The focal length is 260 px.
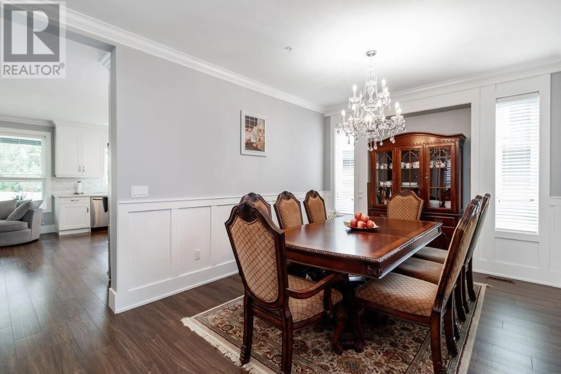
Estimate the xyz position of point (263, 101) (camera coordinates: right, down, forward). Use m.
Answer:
(-0.25, -1.32, 3.98)

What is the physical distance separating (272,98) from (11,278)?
4.23 meters

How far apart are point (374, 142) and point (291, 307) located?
3.36m

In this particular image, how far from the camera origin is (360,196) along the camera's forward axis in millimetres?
4648

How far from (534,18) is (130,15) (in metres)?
3.52

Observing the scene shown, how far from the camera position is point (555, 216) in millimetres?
3055

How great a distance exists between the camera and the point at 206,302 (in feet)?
8.86

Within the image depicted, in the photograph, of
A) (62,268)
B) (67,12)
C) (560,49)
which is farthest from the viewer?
(62,268)

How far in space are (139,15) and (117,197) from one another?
1.64 meters

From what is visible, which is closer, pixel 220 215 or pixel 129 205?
pixel 129 205

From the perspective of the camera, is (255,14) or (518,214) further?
(518,214)

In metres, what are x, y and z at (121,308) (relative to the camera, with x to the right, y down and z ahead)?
(-1.52, 1.16, 2.49)

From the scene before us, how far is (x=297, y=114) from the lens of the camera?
4.59 metres

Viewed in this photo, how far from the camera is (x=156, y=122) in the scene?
2.76m

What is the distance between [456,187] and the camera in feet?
11.8

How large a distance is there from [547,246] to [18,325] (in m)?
5.53

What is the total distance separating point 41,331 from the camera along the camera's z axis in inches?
83.8

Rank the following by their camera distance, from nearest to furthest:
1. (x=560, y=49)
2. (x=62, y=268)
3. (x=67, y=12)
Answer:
(x=67, y=12)
(x=560, y=49)
(x=62, y=268)

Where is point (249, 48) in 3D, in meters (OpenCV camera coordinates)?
(-0.33, -1.50, 2.82)

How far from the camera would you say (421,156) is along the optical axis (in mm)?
3883

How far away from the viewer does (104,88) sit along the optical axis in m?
4.05

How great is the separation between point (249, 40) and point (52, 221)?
22.2 feet
